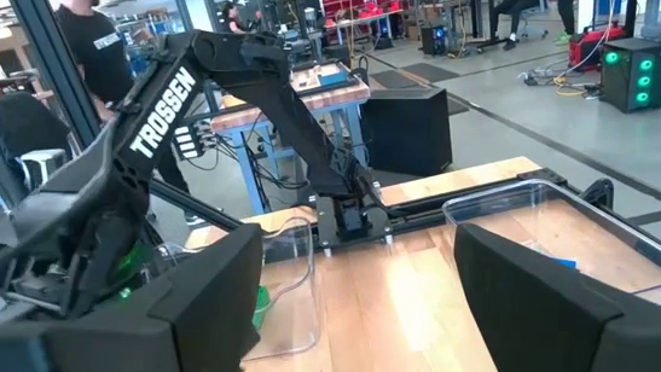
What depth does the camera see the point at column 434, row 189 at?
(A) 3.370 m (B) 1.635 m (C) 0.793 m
C
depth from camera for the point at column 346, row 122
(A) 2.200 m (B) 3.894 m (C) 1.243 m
A
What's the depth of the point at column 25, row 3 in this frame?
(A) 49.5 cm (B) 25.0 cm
A
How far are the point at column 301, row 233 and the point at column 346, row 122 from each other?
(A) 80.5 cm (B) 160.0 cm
B
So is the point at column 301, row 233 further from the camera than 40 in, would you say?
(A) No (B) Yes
A
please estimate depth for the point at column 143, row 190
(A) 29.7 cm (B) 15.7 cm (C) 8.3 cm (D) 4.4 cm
A
